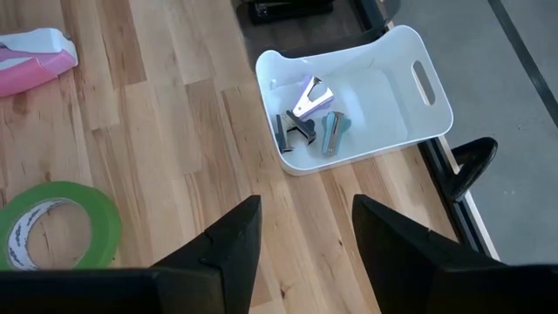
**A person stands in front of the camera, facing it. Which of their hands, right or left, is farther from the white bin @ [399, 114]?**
Right

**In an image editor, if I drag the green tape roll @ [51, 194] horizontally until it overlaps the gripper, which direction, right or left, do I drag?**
Right

